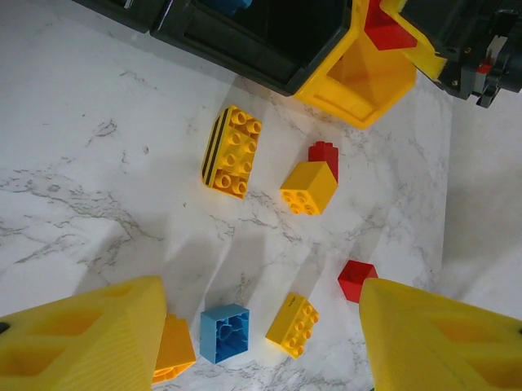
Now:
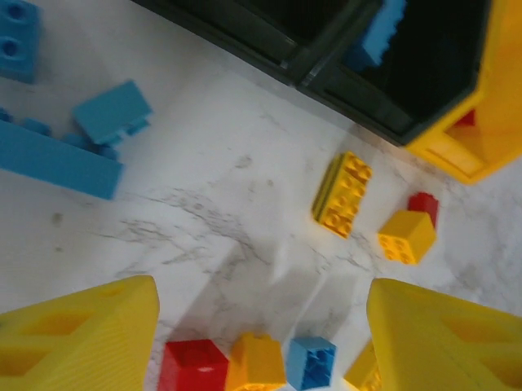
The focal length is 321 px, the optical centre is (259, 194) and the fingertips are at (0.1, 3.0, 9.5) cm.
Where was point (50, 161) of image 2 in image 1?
out of view
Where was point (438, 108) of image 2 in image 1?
[318, 51]
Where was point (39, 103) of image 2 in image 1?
out of view
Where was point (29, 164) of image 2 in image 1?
out of view
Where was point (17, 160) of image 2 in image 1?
out of view
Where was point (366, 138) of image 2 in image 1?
[254, 90]
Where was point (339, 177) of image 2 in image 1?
[225, 134]
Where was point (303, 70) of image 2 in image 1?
[155, 11]
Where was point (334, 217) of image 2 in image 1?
[225, 177]
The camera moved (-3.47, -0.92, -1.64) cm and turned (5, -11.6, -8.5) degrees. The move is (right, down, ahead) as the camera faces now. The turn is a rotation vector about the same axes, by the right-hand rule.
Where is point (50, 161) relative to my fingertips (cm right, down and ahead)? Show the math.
In image 1: out of view, so can't triangulate
Depth: about 13.8 cm
Right of the camera = (x - centre x) * depth / focal length = (50 - 259) * 13.8 / 321 = -9.0 cm
Down from the camera = (y - centre y) * depth / focal length = (161 - 194) * 13.8 / 321 = -1.4 cm
From the fingertips = (right, down, depth) - fingertips = (-9.0, -1.4, 13.8) - (0.1, 3.0, 9.5) = (-9.1, -4.4, 4.3) cm
Between the fingers? no
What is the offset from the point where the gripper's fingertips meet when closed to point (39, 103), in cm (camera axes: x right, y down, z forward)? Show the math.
In image 1: out of view, so can't triangulate
Depth: about 16.0 cm
Right of the camera: about -11.2 cm
Down from the camera: about -4.6 cm
From the fingertips = (right, down, depth) - fingertips = (-11.2, -4.6, 16.0) - (0.1, 3.0, 9.5) = (-11.3, -7.6, 6.5) cm
Between the fingers? no
